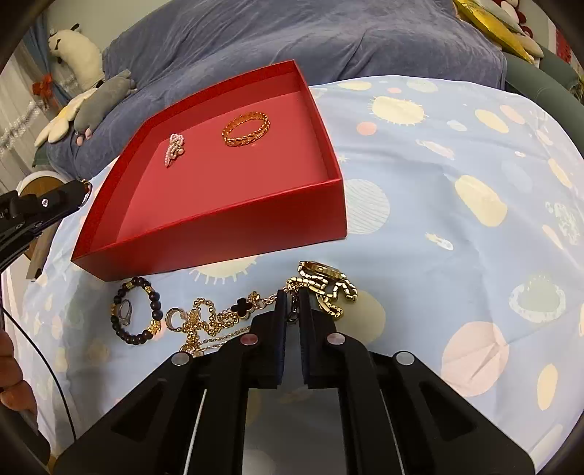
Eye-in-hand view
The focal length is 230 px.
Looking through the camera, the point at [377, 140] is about 17.7 cm away.
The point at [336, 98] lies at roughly 23.8 cm from the camera.
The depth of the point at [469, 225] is 11.9 cm.
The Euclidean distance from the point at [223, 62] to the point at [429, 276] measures 81.4 cm.
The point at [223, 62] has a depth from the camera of 55.8 cm.
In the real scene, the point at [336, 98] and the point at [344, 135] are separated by 9.0 cm, point to point.
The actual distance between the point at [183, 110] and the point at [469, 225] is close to 35.9 cm.
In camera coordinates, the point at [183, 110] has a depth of 26.0 cm.
